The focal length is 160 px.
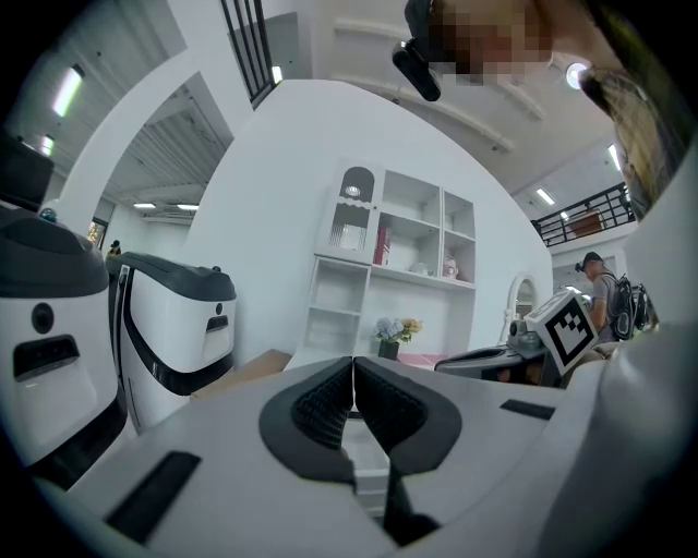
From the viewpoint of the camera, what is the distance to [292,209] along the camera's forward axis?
1069mm

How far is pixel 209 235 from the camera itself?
99.9cm

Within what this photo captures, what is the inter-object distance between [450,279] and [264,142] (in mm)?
1840

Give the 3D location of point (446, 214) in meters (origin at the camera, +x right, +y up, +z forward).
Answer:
(0.779, 0.512, 1.167)

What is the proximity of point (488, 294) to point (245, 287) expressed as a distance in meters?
1.87

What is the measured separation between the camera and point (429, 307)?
1079 millimetres

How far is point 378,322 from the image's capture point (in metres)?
0.82

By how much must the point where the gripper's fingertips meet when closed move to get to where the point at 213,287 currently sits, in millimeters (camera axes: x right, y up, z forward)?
(-582, 13, 465)

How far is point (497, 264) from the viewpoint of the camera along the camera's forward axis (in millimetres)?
1208

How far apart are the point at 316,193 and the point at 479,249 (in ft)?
4.61

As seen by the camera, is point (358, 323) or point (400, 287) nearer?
point (358, 323)

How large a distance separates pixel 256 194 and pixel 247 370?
1159mm

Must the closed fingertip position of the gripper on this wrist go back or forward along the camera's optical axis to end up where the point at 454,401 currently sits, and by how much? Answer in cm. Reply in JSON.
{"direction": "back", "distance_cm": 6.5}

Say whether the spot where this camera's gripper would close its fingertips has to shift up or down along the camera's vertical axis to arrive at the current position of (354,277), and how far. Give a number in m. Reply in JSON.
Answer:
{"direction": "up", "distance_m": 0.055}

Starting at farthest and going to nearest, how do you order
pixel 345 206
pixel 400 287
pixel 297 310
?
pixel 400 287
pixel 297 310
pixel 345 206

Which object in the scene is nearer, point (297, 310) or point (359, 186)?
point (359, 186)

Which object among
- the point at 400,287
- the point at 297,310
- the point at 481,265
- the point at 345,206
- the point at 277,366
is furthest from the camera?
the point at 481,265

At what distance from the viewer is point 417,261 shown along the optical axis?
1.10 metres

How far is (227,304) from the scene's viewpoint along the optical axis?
681mm

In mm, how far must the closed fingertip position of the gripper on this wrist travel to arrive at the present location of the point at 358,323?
714

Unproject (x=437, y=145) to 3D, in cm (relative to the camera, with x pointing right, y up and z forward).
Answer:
(92.6, 139.5, 133.1)

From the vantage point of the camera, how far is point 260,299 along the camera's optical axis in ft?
3.22

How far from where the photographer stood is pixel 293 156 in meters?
1.13

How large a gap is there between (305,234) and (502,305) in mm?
1760

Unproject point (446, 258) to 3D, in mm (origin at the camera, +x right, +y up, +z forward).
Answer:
(687, 133, 1067)

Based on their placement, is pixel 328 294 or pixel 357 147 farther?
pixel 357 147

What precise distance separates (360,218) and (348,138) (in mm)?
990
